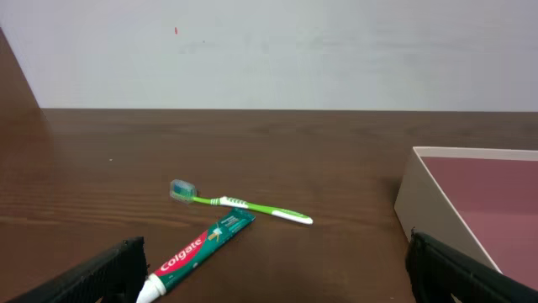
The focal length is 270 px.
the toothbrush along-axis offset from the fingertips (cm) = 22.7
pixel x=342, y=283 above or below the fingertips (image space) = below
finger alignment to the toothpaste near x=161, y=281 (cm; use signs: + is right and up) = (-9.9, -14.1)
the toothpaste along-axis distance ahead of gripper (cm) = 9.8
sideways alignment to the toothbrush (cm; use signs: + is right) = -11.6
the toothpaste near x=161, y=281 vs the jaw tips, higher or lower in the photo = lower
